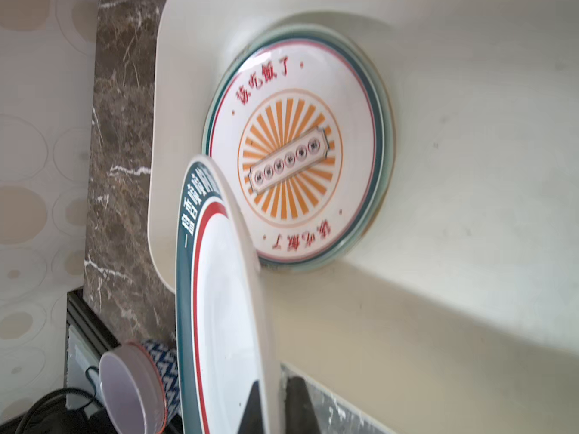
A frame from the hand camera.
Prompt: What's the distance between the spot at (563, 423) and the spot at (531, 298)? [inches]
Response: Roughly 3.0 in

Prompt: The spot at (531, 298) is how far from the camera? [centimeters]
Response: Roughly 18.4 cm

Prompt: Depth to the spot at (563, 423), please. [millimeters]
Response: Roughly 180 mm

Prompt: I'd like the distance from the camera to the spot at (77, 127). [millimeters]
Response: Roughly 544 mm

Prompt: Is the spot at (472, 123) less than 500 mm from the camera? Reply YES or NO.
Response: YES

